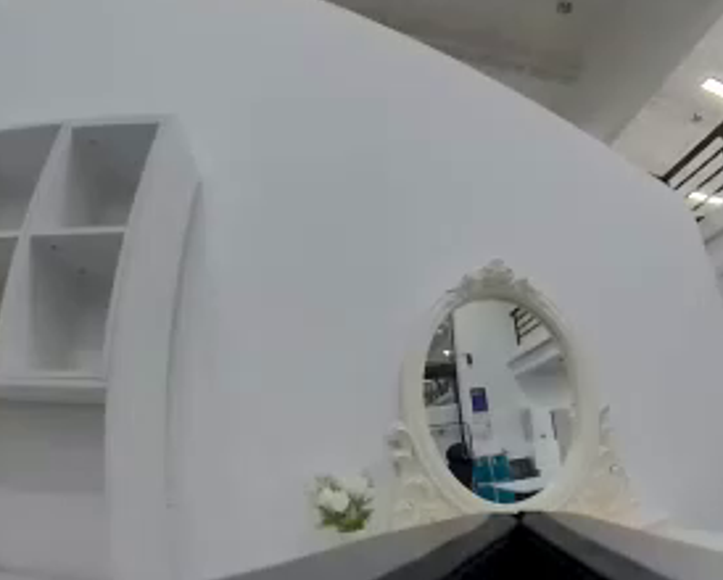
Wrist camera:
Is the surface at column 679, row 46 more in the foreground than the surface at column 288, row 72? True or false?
False.

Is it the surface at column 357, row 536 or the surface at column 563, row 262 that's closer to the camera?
The surface at column 357, row 536.

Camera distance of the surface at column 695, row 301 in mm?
Roughly 1145 mm.

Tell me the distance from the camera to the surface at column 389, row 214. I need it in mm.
Roughly 1214 mm.

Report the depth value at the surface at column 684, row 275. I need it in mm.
Roughly 1194 mm.

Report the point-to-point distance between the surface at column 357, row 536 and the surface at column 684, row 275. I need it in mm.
Roughly 1455 mm.

